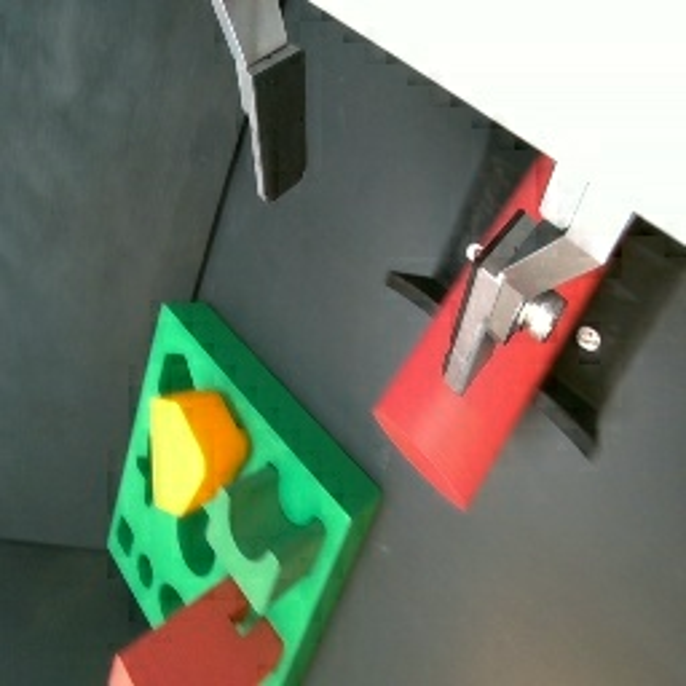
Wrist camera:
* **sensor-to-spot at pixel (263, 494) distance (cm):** 30.5
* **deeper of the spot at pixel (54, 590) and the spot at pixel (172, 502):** spot at pixel (54, 590)
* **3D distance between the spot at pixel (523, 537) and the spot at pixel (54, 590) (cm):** 49.7
